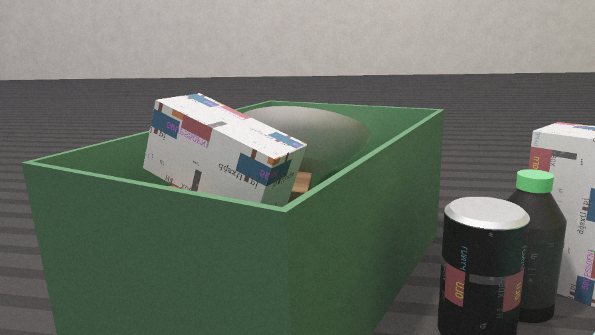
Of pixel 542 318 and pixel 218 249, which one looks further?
pixel 542 318

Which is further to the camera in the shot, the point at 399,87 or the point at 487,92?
the point at 399,87

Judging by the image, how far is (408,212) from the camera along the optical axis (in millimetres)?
483

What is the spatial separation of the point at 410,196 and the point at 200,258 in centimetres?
25.6

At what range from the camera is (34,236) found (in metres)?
0.658

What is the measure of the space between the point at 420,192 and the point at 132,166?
31.5 cm

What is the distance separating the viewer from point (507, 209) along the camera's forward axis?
0.379 m

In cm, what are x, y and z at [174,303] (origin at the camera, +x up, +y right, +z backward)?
(-9.8, -8.8, -33.2)

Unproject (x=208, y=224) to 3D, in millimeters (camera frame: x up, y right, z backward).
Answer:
(-36, -56, -293)

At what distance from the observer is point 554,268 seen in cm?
41.8

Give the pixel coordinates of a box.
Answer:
(221,151)

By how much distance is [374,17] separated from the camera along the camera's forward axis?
2.803 m

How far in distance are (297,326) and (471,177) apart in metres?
0.659

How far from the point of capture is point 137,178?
48.9cm

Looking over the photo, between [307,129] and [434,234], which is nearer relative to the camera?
[307,129]

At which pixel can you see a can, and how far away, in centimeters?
(482, 266), 36.4 centimeters

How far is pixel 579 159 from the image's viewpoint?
43.3cm

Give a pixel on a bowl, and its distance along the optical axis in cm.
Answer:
[319,133], 50.9 cm

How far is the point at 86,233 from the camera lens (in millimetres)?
365

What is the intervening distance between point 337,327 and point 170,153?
0.208m
